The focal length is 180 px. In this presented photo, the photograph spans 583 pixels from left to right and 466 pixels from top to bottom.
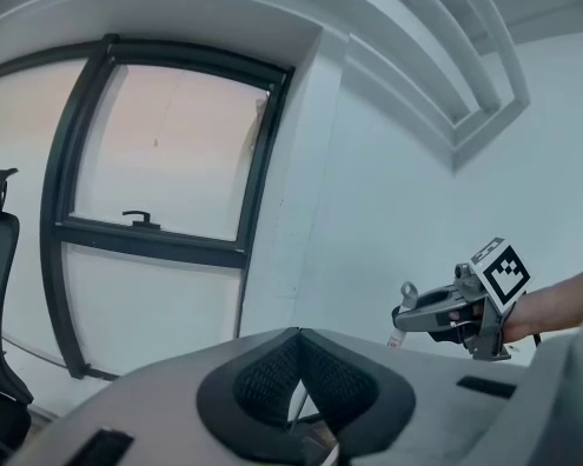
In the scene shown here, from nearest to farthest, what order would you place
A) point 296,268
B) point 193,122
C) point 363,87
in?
point 296,268
point 363,87
point 193,122

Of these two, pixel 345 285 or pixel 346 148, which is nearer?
pixel 346 148

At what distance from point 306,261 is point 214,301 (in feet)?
1.699

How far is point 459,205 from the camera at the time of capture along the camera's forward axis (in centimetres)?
82.5

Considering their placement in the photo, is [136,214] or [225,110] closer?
[136,214]

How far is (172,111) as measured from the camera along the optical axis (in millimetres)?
605

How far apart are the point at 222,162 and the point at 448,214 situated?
1285 millimetres

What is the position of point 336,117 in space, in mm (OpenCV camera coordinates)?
(150, -402, 547)

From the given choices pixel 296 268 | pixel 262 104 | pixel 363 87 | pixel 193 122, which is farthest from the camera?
pixel 262 104

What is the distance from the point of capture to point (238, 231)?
2.482 feet

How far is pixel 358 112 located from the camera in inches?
22.79

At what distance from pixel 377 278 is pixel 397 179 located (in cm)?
43.6

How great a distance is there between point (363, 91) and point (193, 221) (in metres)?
0.876

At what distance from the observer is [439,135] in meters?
0.795

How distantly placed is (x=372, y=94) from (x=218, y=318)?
4.022ft

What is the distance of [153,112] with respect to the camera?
0.577m

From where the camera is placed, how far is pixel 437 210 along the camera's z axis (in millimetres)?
827

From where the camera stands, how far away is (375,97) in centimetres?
60.0

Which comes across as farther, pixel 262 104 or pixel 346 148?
pixel 262 104

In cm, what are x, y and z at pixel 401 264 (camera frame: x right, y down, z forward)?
(51.5, 14.4, 74.8)

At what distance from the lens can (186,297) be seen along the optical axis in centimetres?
72.9

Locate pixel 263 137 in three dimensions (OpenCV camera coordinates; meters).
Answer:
(-0.122, -0.410, 0.712)

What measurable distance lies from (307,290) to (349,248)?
0.692 ft
